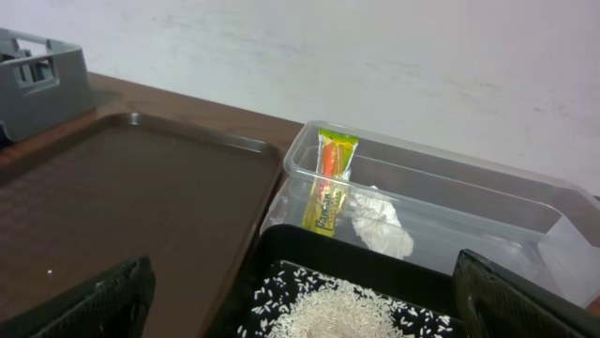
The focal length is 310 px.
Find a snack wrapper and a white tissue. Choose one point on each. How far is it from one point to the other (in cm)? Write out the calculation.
Snack wrapper: pixel (338, 144), depth ~ 35.0 cm
White tissue: pixel (378, 226), depth ~ 32.8 cm
Difference in the image plane ~ 9.9 cm
Depth difference = 35.0 - 32.8 = 2.2 cm
Distance = sqrt(difference in the image plane**2 + depth difference**2) = sqrt(9.9**2 + 2.2**2) = 10.1 cm
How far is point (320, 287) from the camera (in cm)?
28.5
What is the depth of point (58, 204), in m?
0.33
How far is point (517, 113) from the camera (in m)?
0.52
